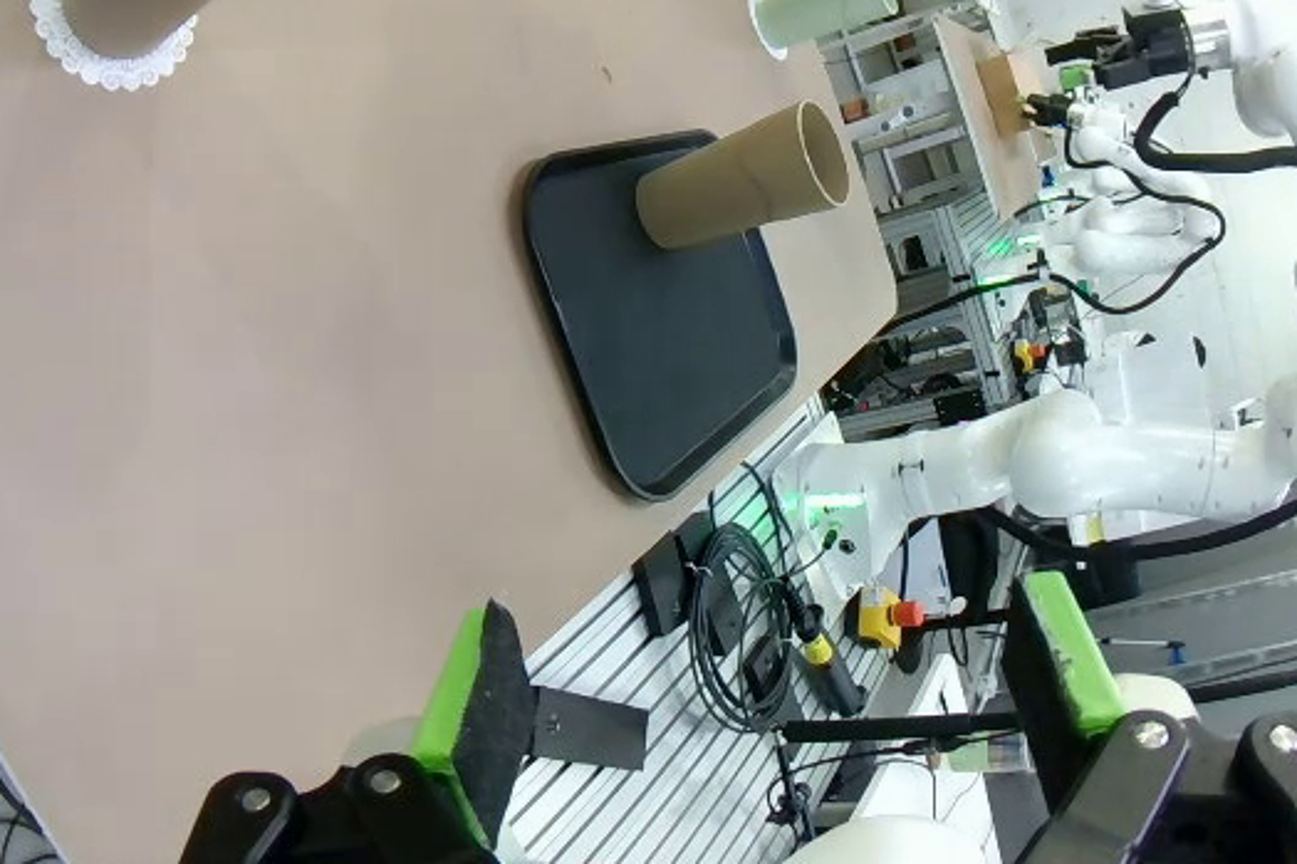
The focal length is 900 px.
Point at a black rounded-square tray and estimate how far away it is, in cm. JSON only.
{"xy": [679, 350], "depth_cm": 73.4}
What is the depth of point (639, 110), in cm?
76.5
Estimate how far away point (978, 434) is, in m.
1.073
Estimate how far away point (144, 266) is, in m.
0.359
